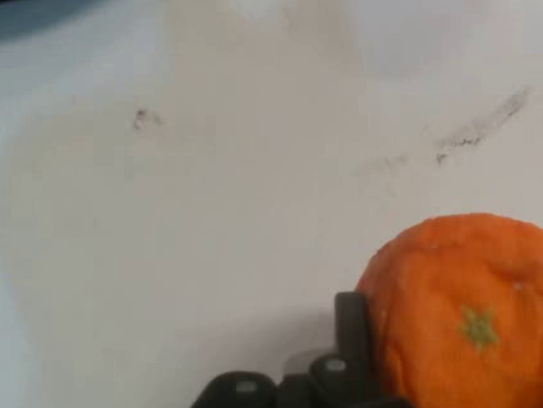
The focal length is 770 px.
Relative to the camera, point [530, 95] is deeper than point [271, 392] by eighteen centimetres.
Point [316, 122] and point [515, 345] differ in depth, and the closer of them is point [515, 345].
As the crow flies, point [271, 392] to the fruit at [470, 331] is four centimetres.
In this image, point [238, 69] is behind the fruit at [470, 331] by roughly sixteen centimetres.
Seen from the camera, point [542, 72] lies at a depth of thirty-one centimetres.
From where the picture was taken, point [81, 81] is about thirty centimetres away.
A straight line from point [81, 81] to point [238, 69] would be six centimetres long.
